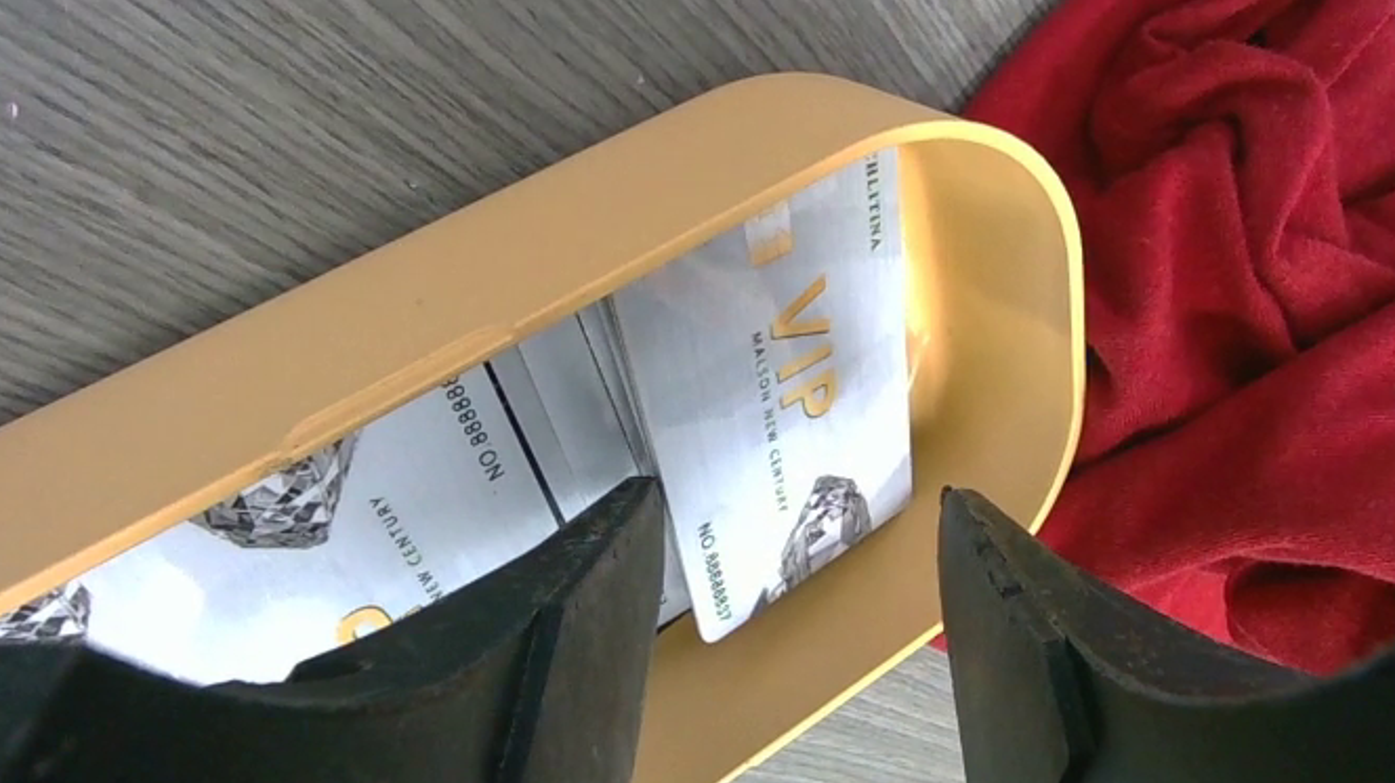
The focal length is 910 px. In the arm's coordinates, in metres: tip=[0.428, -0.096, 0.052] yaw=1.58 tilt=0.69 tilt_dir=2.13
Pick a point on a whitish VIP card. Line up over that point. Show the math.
Whitish VIP card: at (759, 328)
Going straight down, the gripper lands at: (763, 465)
Error right in the picture ≈ -0.001 m
Error up in the picture ≈ 0.027 m
Picture right, in the arm's axes = (cos(yaw), sin(yaw)) = (cos(1.58), sin(1.58)) = (-0.009, 1.000)
Picture up, in the arm's axes = (-sin(yaw), cos(yaw)) = (-1.000, -0.009)
Move = error right * picture right + error up * picture up = -0.001 * (-0.009, 1.000) + 0.027 * (-1.000, -0.009) = (-0.027, -0.001) m
Target = tip + move = (0.428, -0.096) + (-0.027, -0.001) = (0.401, -0.097) m
Distance to move = sqrt((-0.027)^2 + (-0.001)^2) = 0.027 m
Lined up before moving (within 0.02 m)? 0.027 >= 0.02, so no
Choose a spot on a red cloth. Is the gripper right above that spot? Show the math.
Red cloth: at (1379, 255)
Going straight down, the gripper lands at: (763, 465)
Error right in the picture ≈ 0.110 m
Error up in the picture ≈ 0.027 m
Picture right, in the arm's axes = (cos(yaw), sin(yaw)) = (cos(1.58), sin(1.58)) = (-0.009, 1.000)
Picture up, in the arm's axes = (-sin(yaw), cos(yaw)) = (-1.000, -0.009)
Move = error right * picture right + error up * picture up = 0.110 * (-0.009, 1.000) + 0.027 * (-1.000, -0.009) = (-0.028, 0.110) m
Target = tip + move = (0.428, -0.096) + (-0.028, 0.110) = (0.400, 0.014) m
Distance to move = sqrt((-0.028)^2 + 0.110^2) = 0.114 m
Lined up (within 0.02 m)? 0.114 >= 0.02, so no
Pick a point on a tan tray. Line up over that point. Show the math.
Tan tray: at (122, 456)
Going straight down, the gripper lands at: (763, 465)
Error right in the picture ≈ -0.082 m
Error up in the picture ≈ 0.037 m
Picture right, in the arm's axes = (cos(yaw), sin(yaw)) = (cos(1.58), sin(1.58)) = (-0.009, 1.000)
Picture up, in the arm's axes = (-sin(yaw), cos(yaw)) = (-1.000, -0.009)
Move = error right * picture right + error up * picture up = -0.082 * (-0.009, 1.000) + 0.037 * (-1.000, -0.009) = (-0.036, -0.082) m
Target = tip + move = (0.428, -0.096) + (-0.036, -0.082) = (0.392, -0.178) m
Distance to move = sqrt((-0.036)^2 + (-0.082)^2) = 0.090 m
Lined up before moving (within 0.02 m)? 0.090 >= 0.02, so no
